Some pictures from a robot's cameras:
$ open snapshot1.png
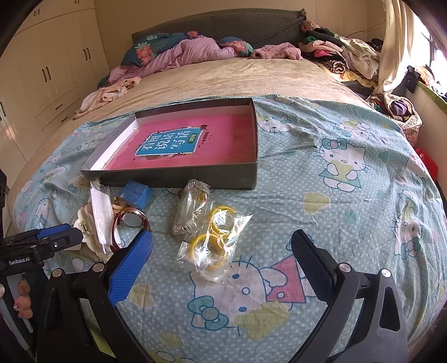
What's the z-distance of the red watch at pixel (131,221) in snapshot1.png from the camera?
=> Roughly 19.9 cm from the viewpoint.
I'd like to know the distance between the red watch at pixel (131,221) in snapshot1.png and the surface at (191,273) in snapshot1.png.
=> It's about 10.7 cm.
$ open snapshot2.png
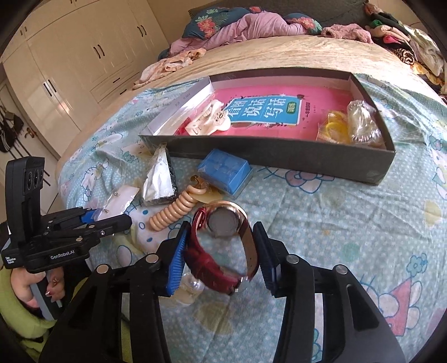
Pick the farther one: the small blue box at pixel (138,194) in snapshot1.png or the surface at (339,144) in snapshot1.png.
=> The surface at (339,144) in snapshot1.png, I'd say.
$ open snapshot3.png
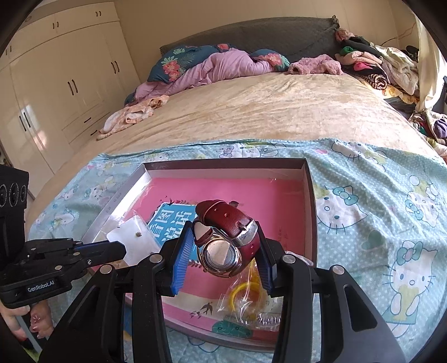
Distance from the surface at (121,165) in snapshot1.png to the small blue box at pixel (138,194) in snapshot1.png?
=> approx 12.5 cm
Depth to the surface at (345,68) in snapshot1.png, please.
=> Its depth is about 93.6 cm.
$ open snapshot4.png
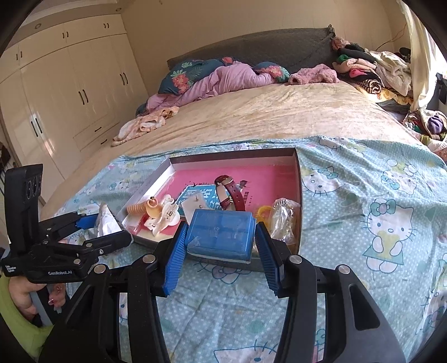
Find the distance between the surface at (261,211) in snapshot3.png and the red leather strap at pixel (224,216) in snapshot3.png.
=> Straight line: 12.2 cm.
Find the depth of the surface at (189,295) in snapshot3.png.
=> 14.9 cm or so.
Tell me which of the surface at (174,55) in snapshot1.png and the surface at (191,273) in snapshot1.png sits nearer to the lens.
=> The closer one is the surface at (191,273) in snapshot1.png.
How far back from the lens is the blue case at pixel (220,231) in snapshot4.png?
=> About 10.4 cm from the camera.
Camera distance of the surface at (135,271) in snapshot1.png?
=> Maybe 8.1 cm.
